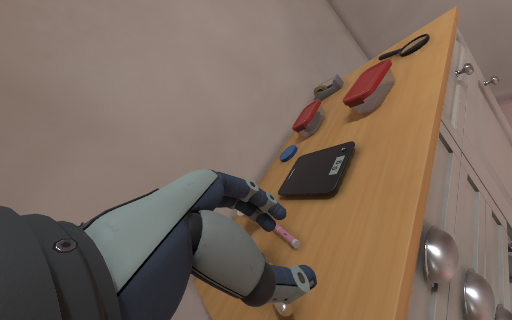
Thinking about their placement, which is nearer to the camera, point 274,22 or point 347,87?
point 347,87

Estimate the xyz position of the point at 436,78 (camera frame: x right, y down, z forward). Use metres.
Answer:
(0.425, -0.192, 0.459)

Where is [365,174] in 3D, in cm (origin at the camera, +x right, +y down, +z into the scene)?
(23.2, 3.1, 41.2)

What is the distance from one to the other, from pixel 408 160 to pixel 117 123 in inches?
31.43

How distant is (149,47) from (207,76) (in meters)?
0.227

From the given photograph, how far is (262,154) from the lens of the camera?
889 mm

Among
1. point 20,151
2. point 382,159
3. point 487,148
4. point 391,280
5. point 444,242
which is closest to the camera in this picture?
point 391,280

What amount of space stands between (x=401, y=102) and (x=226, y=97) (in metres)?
0.628

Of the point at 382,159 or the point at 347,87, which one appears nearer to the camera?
the point at 382,159

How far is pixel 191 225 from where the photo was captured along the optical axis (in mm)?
75

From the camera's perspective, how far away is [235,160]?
0.820m

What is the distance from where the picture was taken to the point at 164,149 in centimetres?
69.6

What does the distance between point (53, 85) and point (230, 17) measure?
0.761m

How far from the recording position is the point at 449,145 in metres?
0.441

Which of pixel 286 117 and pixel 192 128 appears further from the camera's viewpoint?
pixel 286 117

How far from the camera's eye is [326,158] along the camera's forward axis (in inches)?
21.13

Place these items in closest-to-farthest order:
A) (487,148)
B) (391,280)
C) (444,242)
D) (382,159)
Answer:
(391,280) → (444,242) → (382,159) → (487,148)

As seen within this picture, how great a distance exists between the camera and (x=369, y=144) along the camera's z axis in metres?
0.471

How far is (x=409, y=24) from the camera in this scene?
123.8 centimetres

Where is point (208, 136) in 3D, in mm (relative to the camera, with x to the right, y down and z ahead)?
(-191, -94, 782)

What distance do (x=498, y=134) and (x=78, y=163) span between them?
137.5 centimetres

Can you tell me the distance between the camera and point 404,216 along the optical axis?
292 millimetres

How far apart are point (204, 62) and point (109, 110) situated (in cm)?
41.3
